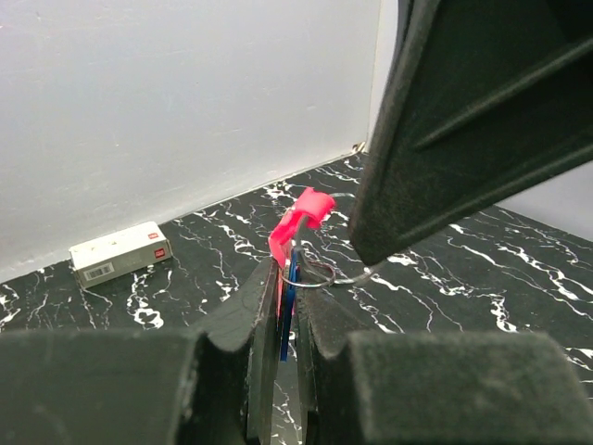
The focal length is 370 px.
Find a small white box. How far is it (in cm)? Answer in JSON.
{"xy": [107, 257], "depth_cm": 44.7}
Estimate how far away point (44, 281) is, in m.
0.459
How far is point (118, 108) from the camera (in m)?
0.499
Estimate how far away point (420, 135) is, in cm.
9.9
